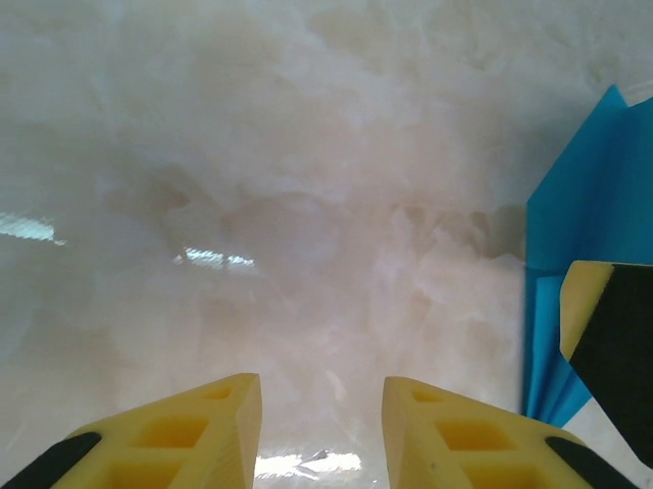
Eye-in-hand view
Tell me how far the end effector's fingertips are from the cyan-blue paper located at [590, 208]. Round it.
approximately 20 centimetres
